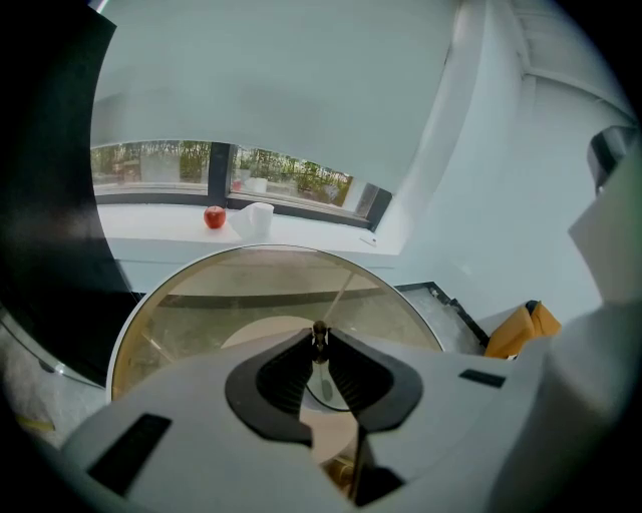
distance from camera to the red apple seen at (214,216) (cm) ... 45.3
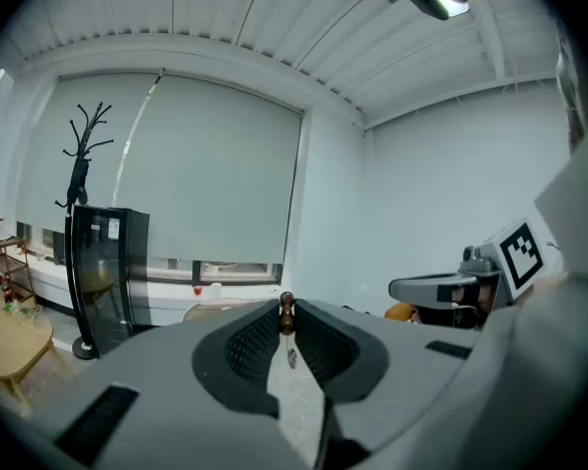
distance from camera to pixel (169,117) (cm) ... 94.0
